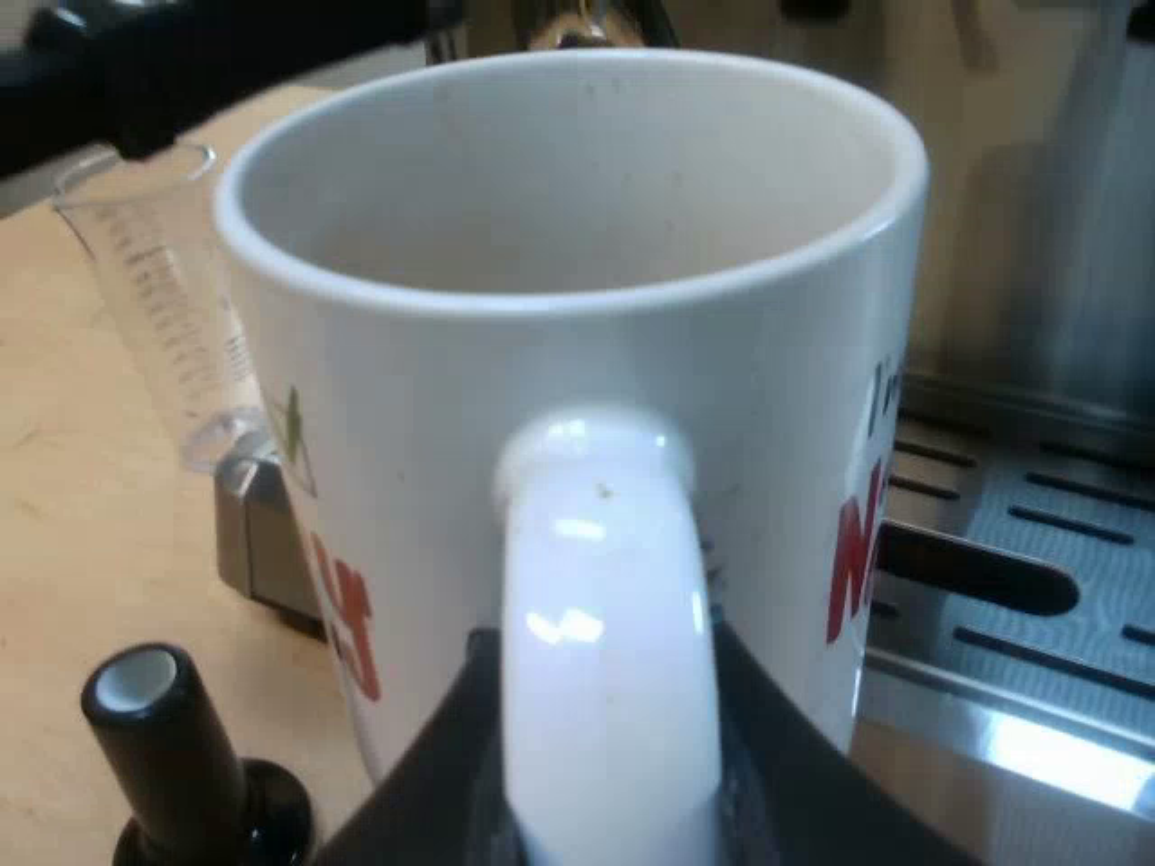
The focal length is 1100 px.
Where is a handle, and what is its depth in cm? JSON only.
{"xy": [610, 747], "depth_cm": 8.2}
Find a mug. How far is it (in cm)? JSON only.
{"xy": [498, 275], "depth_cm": 18.1}
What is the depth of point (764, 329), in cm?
11.5
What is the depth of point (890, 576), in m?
0.269
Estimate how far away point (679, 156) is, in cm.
17.3
